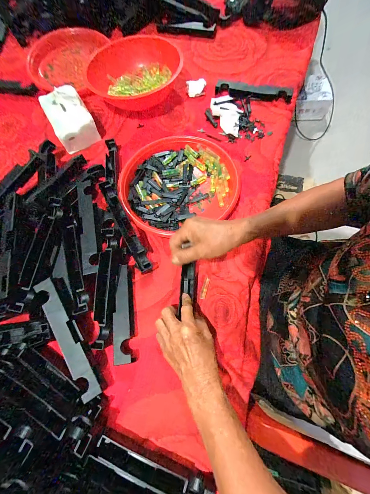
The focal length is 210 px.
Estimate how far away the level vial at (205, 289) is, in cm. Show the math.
Edge pixels: (208, 277), (201, 299)
Real size ≈ 4.1 cm
Size in the image = √((208 - 201)² + (299 - 277)²) = 23 px
Depth = focal length × real size / size in the image = 210 × 4.1 / 23 = 37.4 cm
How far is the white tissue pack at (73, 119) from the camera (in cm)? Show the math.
Edge pixels: (55, 87), (86, 148)
Real size ≈ 17.2 cm
Size in the image = √((86 - 55)² + (148 - 87)²) = 68 px
Depth = focal length × real size / size in the image = 210 × 17.2 / 68 = 53.1 cm
